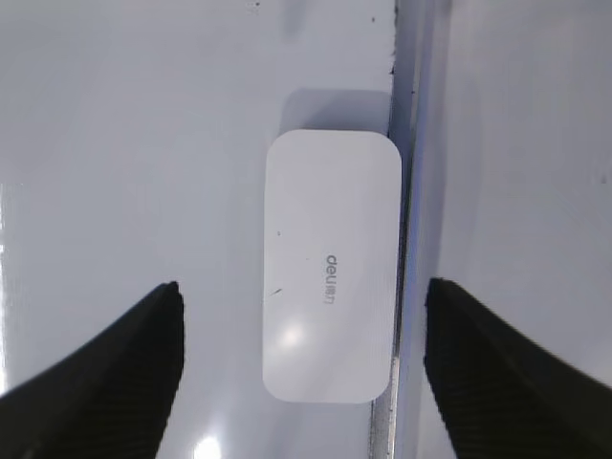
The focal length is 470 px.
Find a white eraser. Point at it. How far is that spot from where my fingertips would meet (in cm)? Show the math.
Where the fingertips would meet: at (303, 310), depth: about 12.1 cm
White eraser: at (332, 181), depth: about 21.3 cm
Ahead = object depth - fingertip depth = 21.3 - 12.1 = 9.2 cm
Right of the fingertips: about 1.2 cm
Down from the fingertips: about -4.0 cm
Straight-line distance = sqrt(ahead^2 + right^2 + down^2) = sqrt(9.2^2 + 1.2^2 + (-4.0)^2) = 10.1 cm
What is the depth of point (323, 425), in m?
0.260
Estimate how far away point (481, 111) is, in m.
0.239
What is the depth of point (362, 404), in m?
0.256
